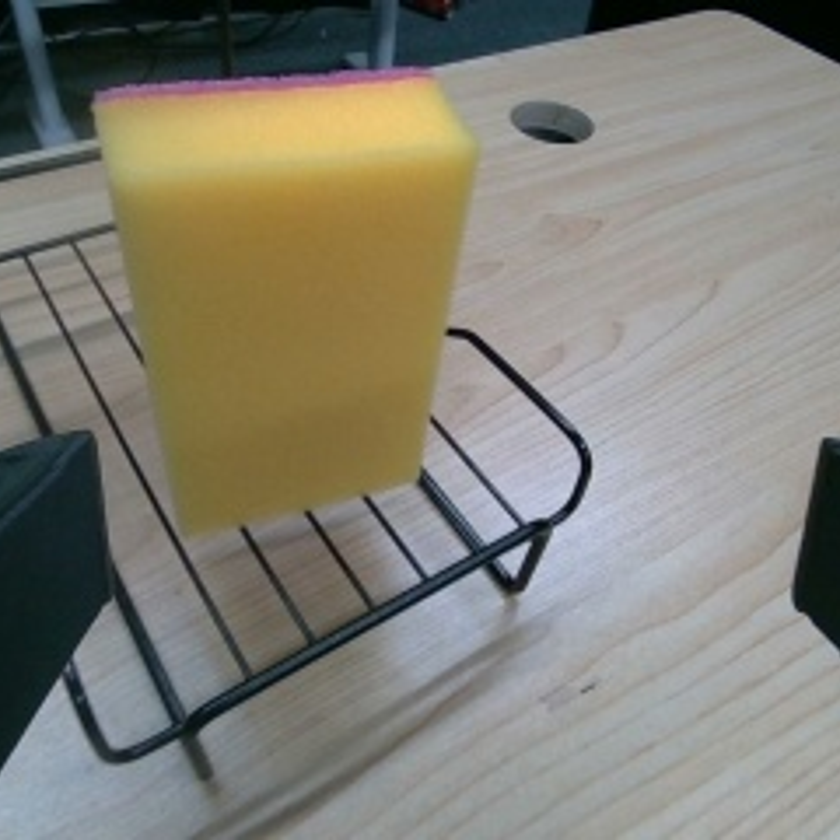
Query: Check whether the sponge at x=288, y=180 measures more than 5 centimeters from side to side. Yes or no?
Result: Yes.
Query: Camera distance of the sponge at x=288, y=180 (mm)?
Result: Approximately 142 millimeters.
